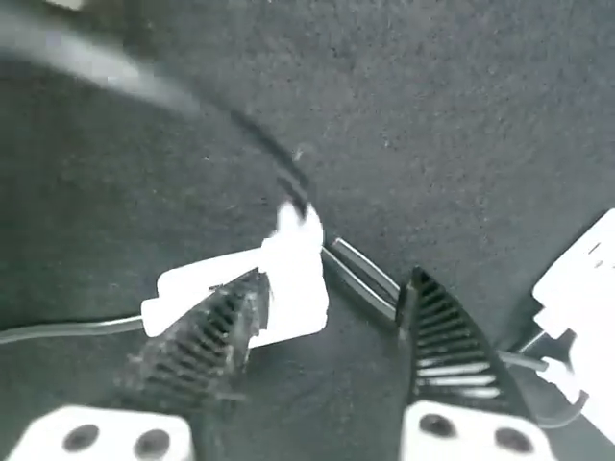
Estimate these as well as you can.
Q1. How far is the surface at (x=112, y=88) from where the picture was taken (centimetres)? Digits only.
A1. 12.5

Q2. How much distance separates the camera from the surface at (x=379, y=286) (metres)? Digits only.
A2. 0.163

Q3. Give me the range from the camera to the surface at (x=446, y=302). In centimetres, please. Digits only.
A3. 10.9

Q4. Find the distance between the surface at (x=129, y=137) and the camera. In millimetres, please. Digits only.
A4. 130

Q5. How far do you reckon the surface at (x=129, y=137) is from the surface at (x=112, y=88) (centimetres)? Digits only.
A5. 1.4

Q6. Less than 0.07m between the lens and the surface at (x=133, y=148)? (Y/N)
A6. N.

